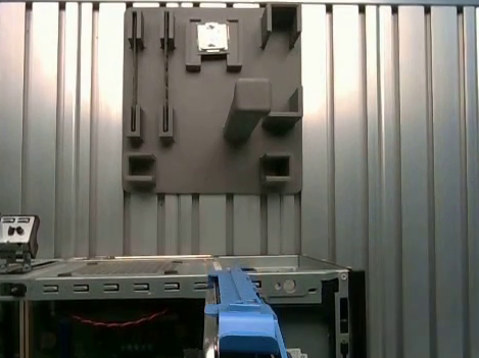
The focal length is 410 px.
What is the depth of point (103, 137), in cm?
47.1
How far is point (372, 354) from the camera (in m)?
0.467
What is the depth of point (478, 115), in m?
0.482
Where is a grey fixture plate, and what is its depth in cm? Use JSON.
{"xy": [210, 95], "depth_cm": 46.8}
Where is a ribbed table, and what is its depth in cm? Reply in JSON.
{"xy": [430, 165], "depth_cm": 47.7}
